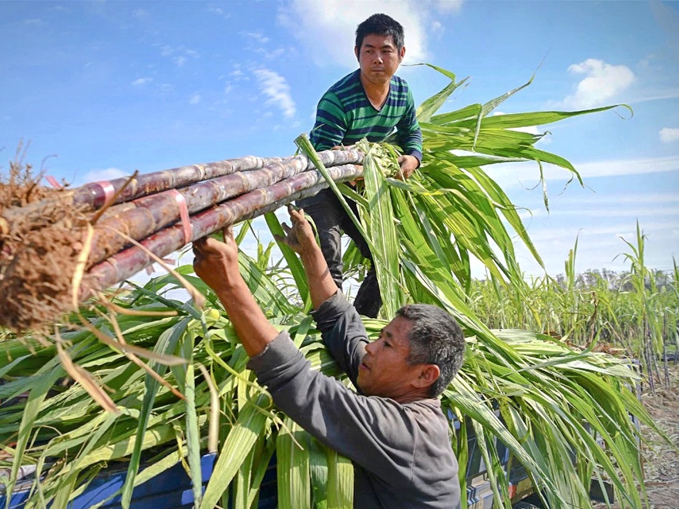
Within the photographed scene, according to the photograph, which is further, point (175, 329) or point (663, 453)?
point (663, 453)

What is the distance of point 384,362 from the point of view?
1806mm

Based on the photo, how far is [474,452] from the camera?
2229mm

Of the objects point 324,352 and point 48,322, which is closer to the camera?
point 48,322

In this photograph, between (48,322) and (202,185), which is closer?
(48,322)

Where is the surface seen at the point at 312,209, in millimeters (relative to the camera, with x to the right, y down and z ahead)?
(-125, -205, 2640)

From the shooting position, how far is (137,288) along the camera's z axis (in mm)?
1922

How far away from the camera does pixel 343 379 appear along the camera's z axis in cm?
201

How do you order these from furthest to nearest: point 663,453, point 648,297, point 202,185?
point 648,297
point 663,453
point 202,185

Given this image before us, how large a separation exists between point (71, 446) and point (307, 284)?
3.77ft

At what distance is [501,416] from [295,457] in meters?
1.02

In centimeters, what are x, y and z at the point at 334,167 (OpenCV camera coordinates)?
(-2, -33, 216)

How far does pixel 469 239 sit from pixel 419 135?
0.58 m

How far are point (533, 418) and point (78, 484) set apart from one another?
63.5 inches

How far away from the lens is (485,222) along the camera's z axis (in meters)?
2.82

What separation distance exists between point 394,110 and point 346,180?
712mm

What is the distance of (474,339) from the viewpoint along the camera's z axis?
7.70ft

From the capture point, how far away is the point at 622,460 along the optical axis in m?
2.37

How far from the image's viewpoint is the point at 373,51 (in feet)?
9.00

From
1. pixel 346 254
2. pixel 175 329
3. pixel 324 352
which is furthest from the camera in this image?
pixel 346 254

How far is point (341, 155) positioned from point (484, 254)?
2.95 ft

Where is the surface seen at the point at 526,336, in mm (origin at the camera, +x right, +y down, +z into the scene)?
(877, 389, 2782)

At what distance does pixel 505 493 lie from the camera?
1.95m
